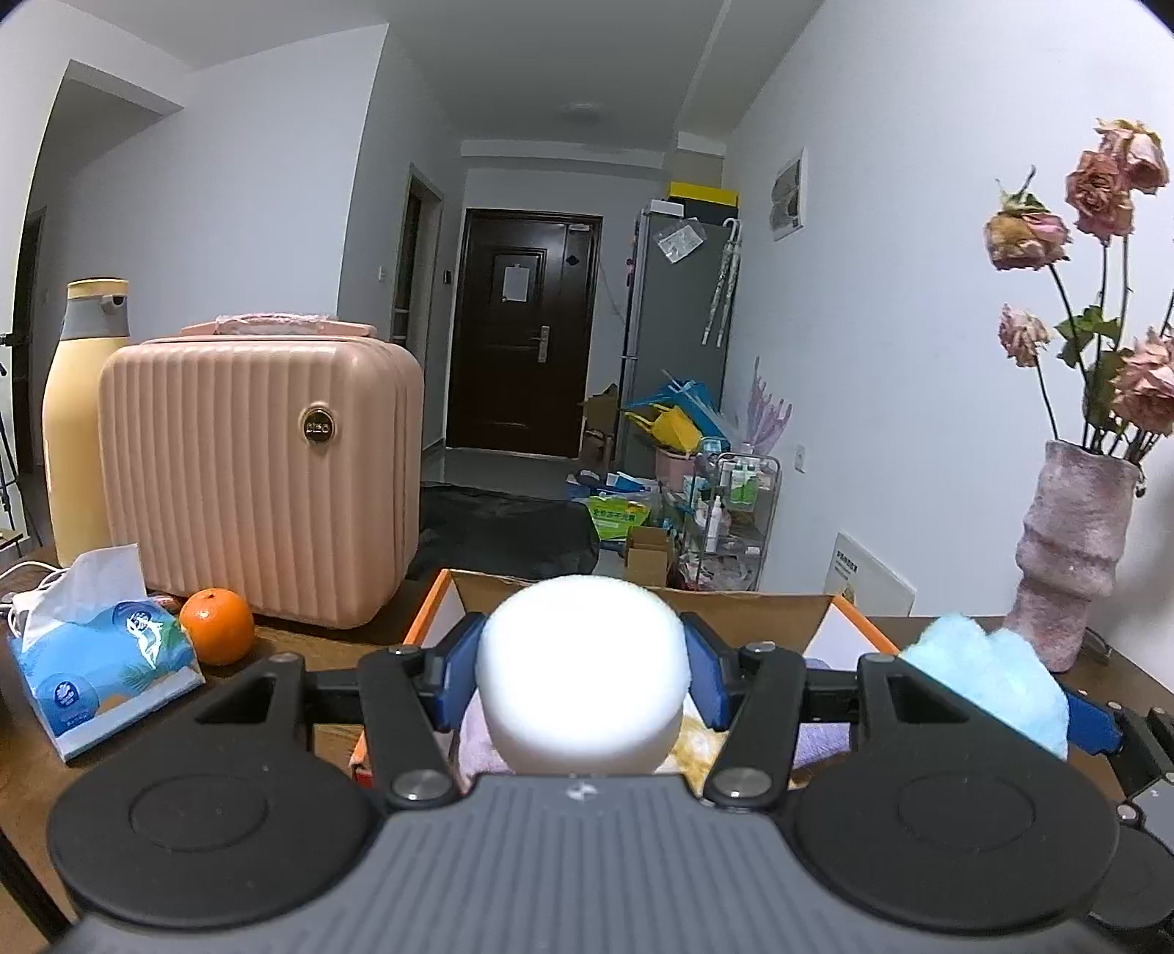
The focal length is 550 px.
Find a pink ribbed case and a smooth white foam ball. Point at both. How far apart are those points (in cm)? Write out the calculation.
Pink ribbed case: pixel (257, 478), depth ≈ 36.8 cm
Smooth white foam ball: pixel (584, 672), depth ≈ 11.5 cm
Gap in the image plane ≈ 25.5 cm
Depth gap = 36.8 − 11.5 = 25.3 cm
Total distance = √(gap in the image plane² + depth gap²) = √(25.5² + 25.3²) = 35.9 cm
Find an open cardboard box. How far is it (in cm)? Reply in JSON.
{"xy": [749, 613], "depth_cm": 42.9}
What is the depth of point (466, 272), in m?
4.401
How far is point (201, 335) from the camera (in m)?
0.413
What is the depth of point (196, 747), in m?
0.056
